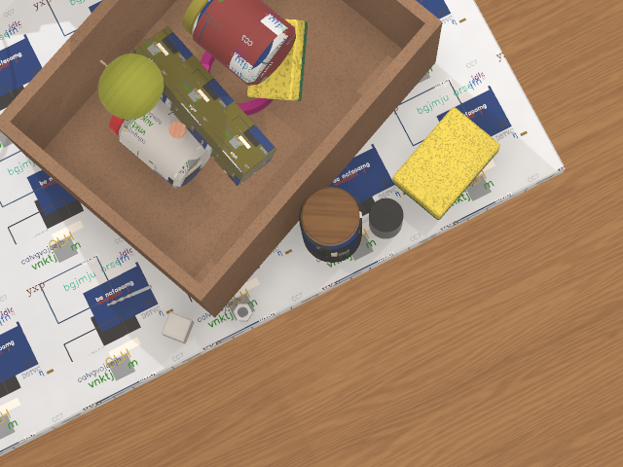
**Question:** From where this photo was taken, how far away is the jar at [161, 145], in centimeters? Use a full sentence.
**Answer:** The range from the camera to the jar at [161, 145] is 185 cm.

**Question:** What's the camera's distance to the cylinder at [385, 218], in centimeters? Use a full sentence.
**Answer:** The cylinder at [385, 218] sits 184 cm from the camera.

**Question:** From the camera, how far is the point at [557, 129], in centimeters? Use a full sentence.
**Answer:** The estimated depth of the point at [557, 129] from the camera is 268 cm.

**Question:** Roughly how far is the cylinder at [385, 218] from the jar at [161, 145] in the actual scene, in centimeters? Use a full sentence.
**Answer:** As the crow flies, the cylinder at [385, 218] to the jar at [161, 145] is 27 cm.

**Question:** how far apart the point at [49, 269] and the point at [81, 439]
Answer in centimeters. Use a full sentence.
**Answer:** The segment joining the point at [49, 269] and the point at [81, 439] has a length of 78 cm.

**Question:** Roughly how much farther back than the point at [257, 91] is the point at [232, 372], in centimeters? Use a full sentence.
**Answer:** The distance from the camera to the point at [232, 372] exceeds that to the point at [257, 91] by 77 cm.

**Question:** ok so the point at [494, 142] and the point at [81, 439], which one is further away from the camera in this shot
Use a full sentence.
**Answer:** Between the point at [494, 142] and the point at [81, 439], the more distant from the lens is the point at [81, 439].

